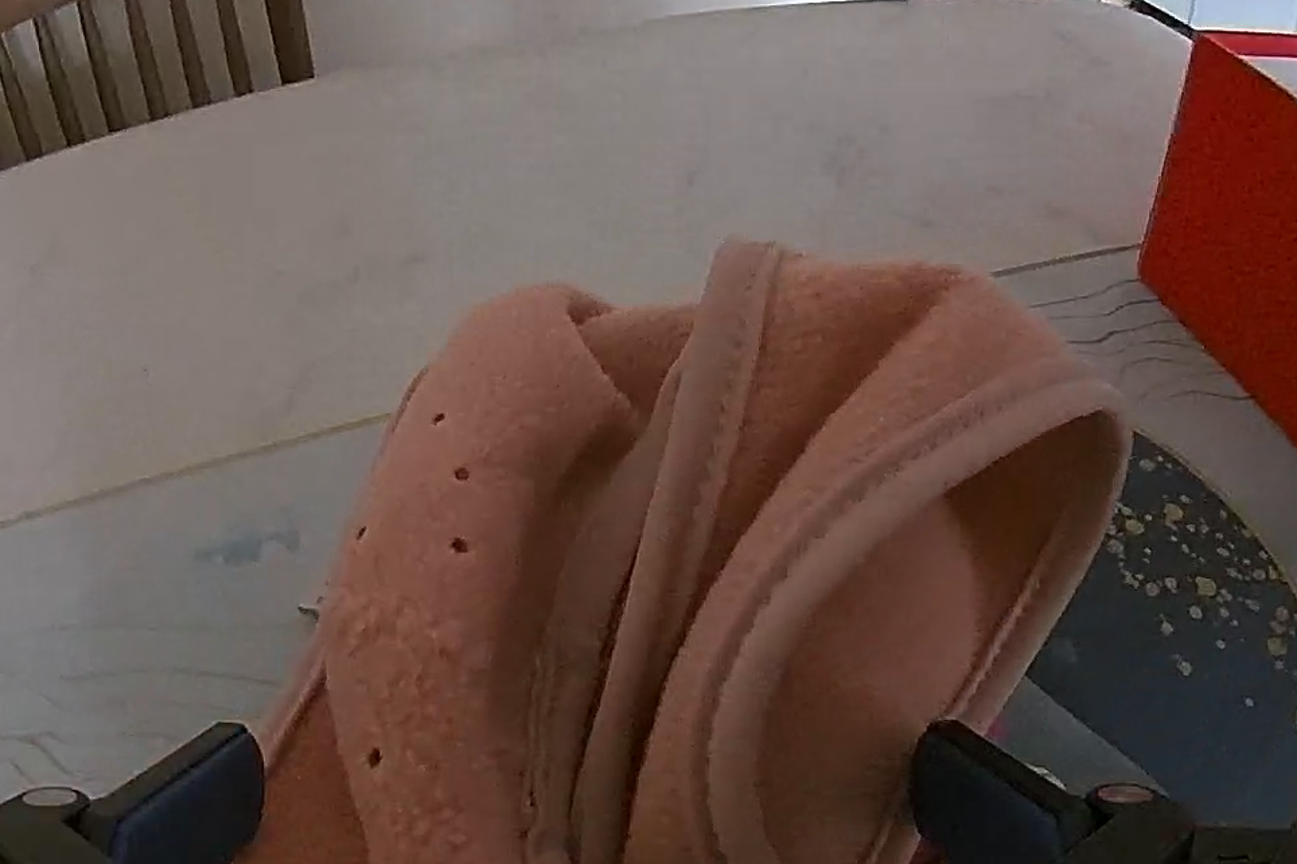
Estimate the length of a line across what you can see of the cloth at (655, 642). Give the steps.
Real size: about 8.5 cm
Edges: (365, 491), (905, 773)
Size in the image = sqrt((905 - 365)^2 + (773 - 491)^2) = 609 px
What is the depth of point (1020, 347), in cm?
12.0
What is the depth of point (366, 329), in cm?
37.0
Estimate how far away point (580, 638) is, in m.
0.130
